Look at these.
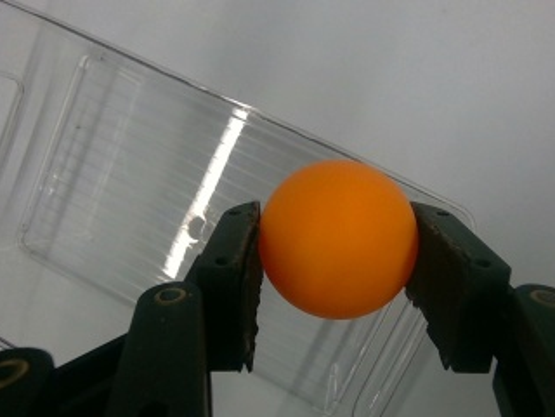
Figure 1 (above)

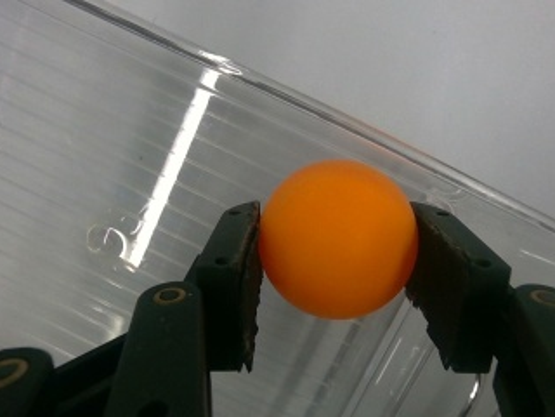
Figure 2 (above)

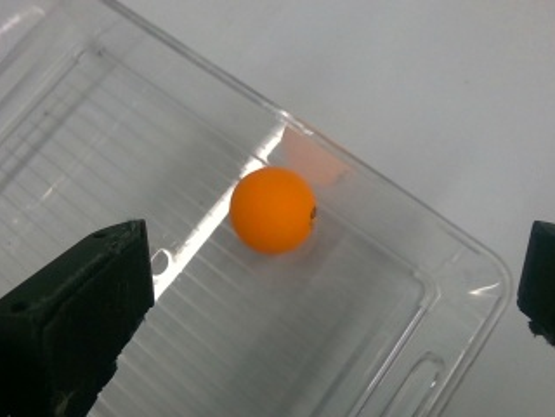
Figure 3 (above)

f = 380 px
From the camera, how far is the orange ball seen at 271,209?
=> 16.4 centimetres
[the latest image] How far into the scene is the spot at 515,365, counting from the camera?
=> 17.5 centimetres
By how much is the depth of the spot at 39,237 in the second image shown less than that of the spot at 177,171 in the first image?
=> 8.1 centimetres
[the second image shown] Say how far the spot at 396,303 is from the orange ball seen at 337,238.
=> 9.6 centimetres
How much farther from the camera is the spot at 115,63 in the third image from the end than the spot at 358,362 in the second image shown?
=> 10.0 centimetres
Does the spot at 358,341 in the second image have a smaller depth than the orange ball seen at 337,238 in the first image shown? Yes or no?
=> No
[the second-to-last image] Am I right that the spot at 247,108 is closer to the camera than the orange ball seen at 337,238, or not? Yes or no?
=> No
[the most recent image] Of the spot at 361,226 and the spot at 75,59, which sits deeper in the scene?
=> The spot at 75,59
